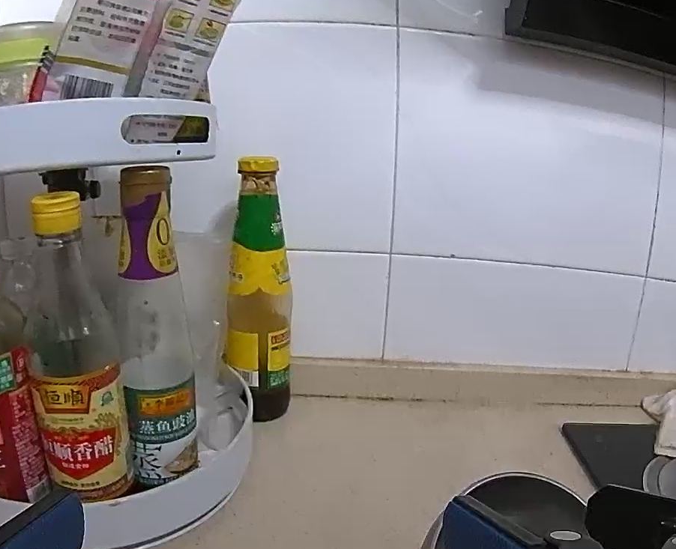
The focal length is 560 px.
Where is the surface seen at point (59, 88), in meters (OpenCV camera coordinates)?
(-0.160, -0.118, 0.294)

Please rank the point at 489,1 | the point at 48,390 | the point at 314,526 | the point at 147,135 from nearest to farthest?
the point at 48,390 < the point at 147,135 < the point at 314,526 < the point at 489,1

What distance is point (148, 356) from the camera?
0.370 meters

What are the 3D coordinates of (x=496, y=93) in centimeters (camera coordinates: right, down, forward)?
(17.3, -19.8, 56.9)

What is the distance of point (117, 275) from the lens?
0.361 meters

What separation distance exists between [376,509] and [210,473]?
14.5cm

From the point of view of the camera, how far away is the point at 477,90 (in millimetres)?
568

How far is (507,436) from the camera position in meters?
0.564

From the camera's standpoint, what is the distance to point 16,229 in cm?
57.9

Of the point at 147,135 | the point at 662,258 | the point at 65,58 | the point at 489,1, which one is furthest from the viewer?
the point at 662,258

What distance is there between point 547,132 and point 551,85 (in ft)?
0.181

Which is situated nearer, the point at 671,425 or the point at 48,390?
the point at 48,390

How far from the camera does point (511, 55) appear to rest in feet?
1.832

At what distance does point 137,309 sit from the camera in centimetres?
36.2

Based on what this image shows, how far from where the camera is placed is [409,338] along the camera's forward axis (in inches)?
24.94

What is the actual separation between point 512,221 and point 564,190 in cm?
7.4

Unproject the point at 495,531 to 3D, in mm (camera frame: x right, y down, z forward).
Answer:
(36, 55, 111)

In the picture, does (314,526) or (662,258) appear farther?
(662,258)

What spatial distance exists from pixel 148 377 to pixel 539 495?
267mm

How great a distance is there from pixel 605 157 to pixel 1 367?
0.622m

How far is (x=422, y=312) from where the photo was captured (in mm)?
626

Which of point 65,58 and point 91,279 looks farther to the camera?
point 91,279

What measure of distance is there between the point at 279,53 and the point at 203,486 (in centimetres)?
42.6
